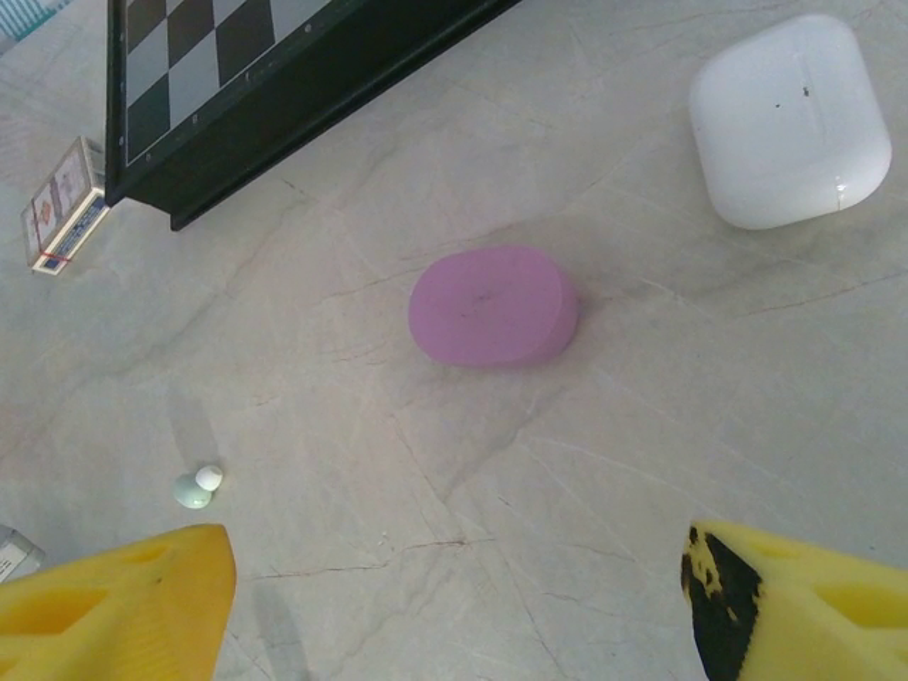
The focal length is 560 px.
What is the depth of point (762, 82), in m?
0.159
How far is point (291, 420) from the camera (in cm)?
26.1
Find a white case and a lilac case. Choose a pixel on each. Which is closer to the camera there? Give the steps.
White case: pixel (790, 119), depth ≈ 15.3 cm
Lilac case: pixel (493, 304), depth ≈ 18.5 cm
Comparison: 15.3 < 18.5
Closer: white case
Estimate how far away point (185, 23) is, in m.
0.302
